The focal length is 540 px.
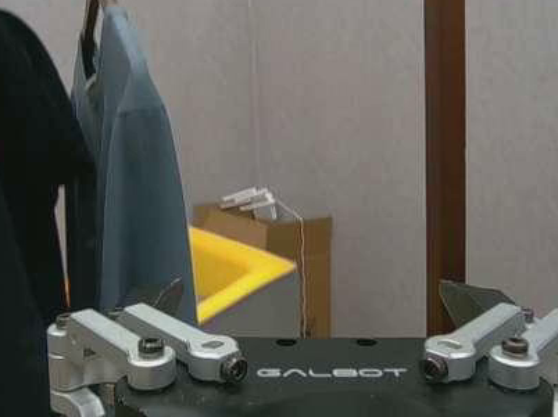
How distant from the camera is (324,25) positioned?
6.737 feet

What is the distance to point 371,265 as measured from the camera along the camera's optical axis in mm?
1985

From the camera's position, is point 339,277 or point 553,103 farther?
point 339,277

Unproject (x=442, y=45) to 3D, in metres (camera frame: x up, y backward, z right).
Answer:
(0.201, -0.648, 0.200)

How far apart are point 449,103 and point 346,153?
4.516 ft

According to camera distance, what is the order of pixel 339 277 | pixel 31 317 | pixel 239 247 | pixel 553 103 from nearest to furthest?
pixel 31 317 < pixel 553 103 < pixel 239 247 < pixel 339 277

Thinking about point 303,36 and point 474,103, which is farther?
point 303,36

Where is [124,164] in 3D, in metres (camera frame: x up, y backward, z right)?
(0.035, -0.427, -0.121)

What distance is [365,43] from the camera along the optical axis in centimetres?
189.4

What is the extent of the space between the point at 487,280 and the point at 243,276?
70.9cm

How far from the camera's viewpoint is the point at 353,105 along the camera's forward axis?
197.4cm

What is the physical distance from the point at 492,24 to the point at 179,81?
1318 millimetres

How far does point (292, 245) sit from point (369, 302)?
351 millimetres

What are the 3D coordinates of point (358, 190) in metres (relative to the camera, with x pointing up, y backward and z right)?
(0.069, -1.999, 0.294)

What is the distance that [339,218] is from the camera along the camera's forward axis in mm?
2099

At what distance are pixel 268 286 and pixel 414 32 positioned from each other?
0.926 m

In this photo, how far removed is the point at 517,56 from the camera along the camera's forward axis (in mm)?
1433

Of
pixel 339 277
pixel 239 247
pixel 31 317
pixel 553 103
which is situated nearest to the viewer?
pixel 31 317

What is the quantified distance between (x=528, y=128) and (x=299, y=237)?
3.043ft

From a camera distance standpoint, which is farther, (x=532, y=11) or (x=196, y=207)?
(x=196, y=207)

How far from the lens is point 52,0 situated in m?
2.006

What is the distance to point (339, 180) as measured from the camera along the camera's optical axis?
6.817 feet

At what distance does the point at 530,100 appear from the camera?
1415mm
